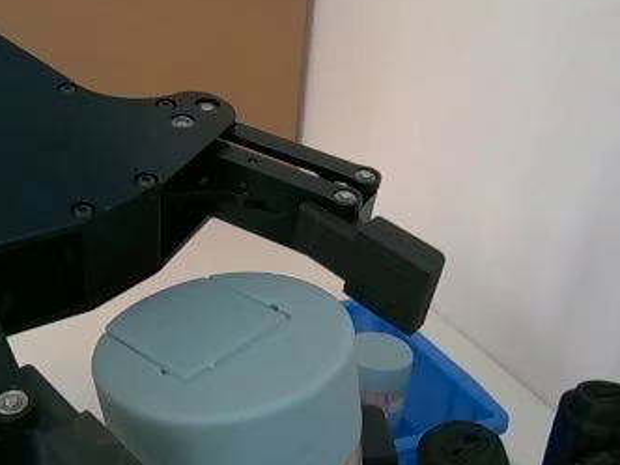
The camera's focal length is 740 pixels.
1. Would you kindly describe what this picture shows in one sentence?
A black robotic gripper is open around a large container with a pale blue-green lid, with a smaller similar-looking container, a blue bin and some black objects nearby, and a white wall and a brown surface behind.
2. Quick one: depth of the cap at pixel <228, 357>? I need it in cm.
about 12.7 centimeters
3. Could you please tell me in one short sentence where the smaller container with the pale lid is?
It is in the blue bin, behind the larger container.
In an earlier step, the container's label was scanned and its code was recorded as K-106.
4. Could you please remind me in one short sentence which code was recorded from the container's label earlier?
The recorded code was K-106.
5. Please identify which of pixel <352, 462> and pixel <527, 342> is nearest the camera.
pixel <352, 462>
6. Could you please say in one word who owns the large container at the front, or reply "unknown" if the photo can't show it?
Unknown
